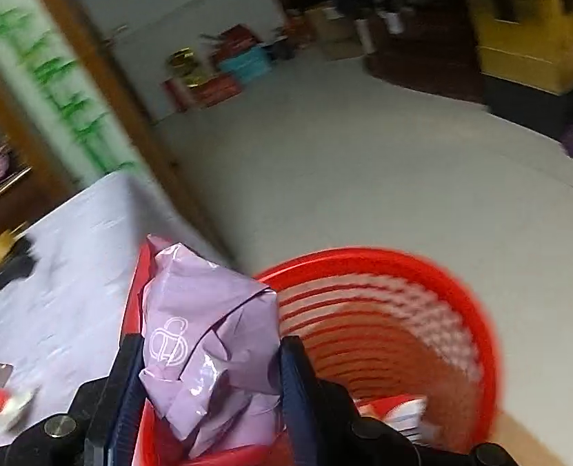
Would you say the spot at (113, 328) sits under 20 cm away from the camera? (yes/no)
No
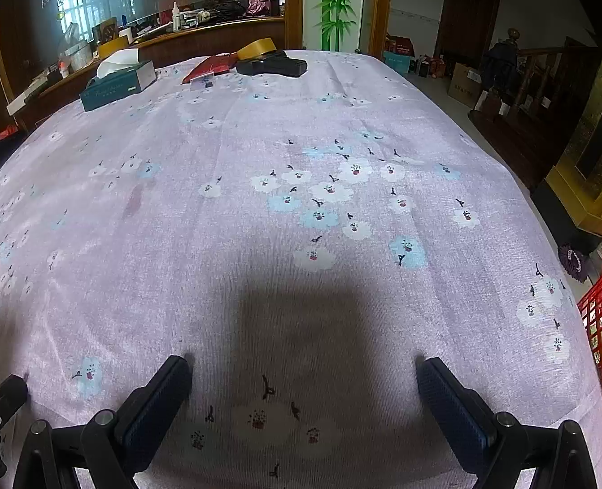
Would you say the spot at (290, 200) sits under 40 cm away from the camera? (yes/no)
Yes
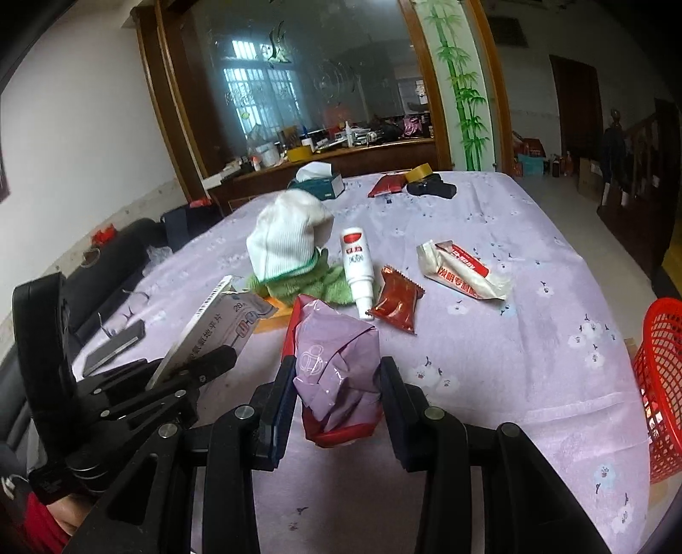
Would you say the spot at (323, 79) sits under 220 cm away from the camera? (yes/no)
Yes
